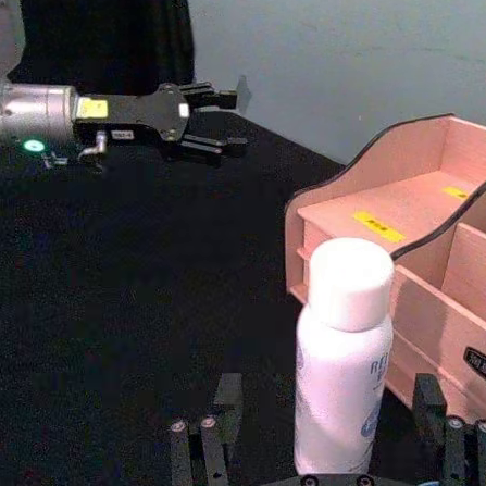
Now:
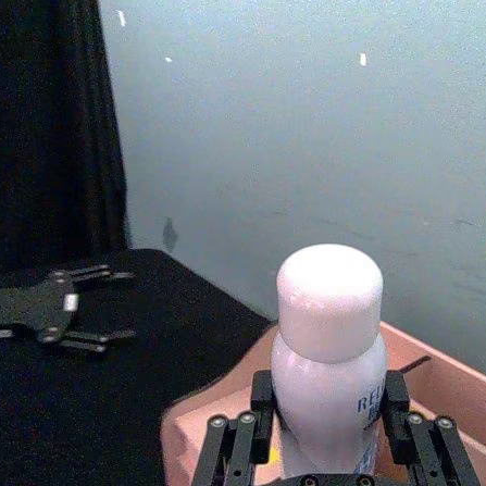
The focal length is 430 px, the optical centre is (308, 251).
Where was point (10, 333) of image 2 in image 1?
[131, 134]
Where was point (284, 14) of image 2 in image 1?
out of view
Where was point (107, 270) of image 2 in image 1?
[209, 87]
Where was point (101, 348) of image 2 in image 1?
[219, 151]
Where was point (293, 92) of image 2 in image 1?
out of view
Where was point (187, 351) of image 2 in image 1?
[277, 190]
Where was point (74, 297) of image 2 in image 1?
[186, 106]
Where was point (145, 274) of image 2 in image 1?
[222, 131]
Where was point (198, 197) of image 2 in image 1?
[277, 45]
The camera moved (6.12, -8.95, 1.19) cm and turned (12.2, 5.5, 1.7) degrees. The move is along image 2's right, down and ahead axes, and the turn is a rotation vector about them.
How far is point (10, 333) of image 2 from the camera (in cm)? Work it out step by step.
Same point in image 1: (131, 134)
Lens distortion: small
Corrected for the turn = (131, 134) rotated by (-12.2, -5.5, -1.7) degrees = (85, 231)
Shift in y = 231 - 333 = -102 px
Pixels from centre = 231 - 251 = -20 px
Depth = (focal length * move down - pixels from centre * move ahead) / shift = (430 * (-8.95) - (-20) * 1.19) / (-102) = (-3848.5 - (-23.8)) / (-102) = -3824.7 / (-102) = 37.5 cm
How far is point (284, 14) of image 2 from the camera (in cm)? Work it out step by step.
Same point in image 1: out of view, so can't triangulate
Depth ~ 50.1 cm
